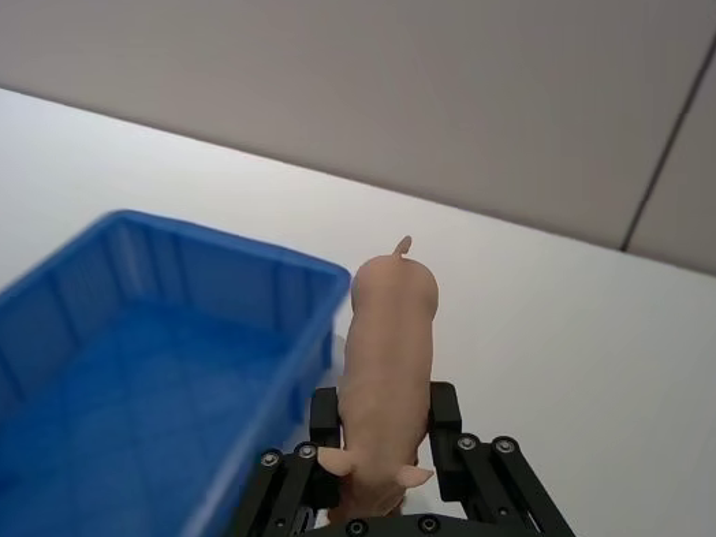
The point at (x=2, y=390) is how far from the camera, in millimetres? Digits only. 309
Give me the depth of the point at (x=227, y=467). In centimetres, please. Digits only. 23.1
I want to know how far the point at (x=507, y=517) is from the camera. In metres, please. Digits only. 0.125
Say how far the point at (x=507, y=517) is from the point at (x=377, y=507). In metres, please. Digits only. 0.042
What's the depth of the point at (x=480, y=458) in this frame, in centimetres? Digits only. 14.5
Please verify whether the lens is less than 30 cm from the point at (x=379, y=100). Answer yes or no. no
